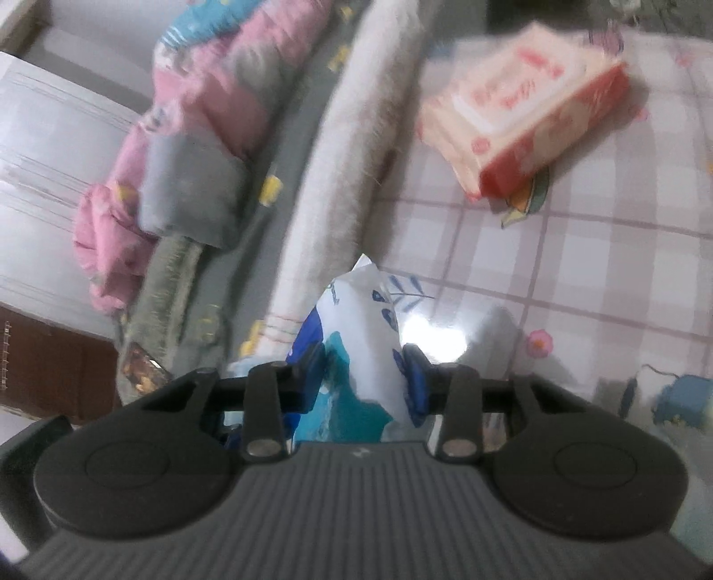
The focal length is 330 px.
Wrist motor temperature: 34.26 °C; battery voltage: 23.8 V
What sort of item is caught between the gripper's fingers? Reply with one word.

Packet

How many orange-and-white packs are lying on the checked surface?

Just one

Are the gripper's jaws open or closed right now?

The gripper is closed around something.

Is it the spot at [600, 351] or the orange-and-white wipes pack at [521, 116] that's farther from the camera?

orange-and-white wipes pack at [521, 116]

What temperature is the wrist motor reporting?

The wrist motor is reporting 34.26 °C.

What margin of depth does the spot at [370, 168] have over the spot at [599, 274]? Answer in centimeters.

13.0

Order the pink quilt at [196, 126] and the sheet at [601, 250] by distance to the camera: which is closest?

sheet

